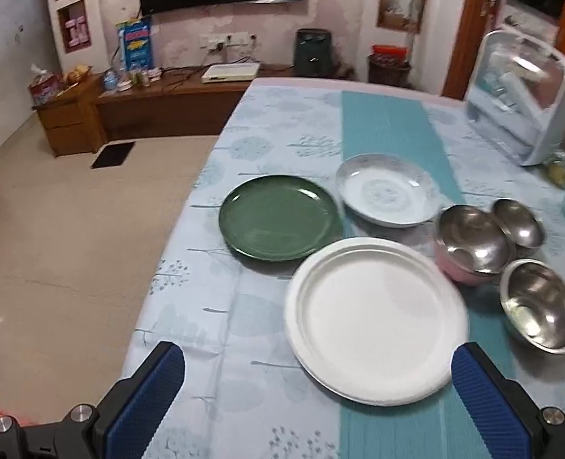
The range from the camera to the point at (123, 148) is 2.0 m.
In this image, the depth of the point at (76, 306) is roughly 1.2 m.
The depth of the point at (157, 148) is 2.0 m.
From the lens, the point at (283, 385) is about 0.3 m away.
